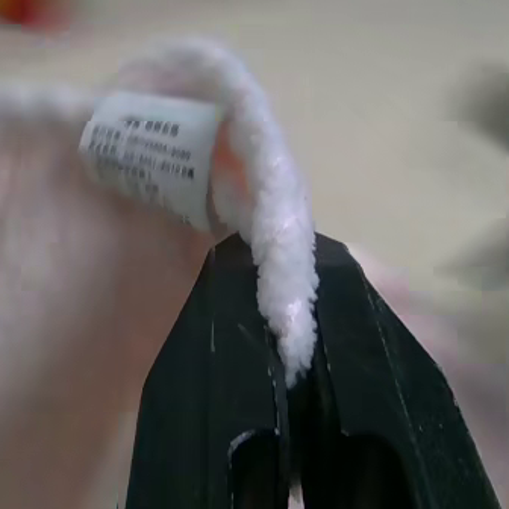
Query: How wide does the small white label @ [147, 156] measure? Reply in plain English.
Result: I'd estimate 1.8 cm.
Query: What's the z-distance of the small white label @ [147, 156] from the camera? Reply in plain English.
Result: Somewhere near 9.6 cm.
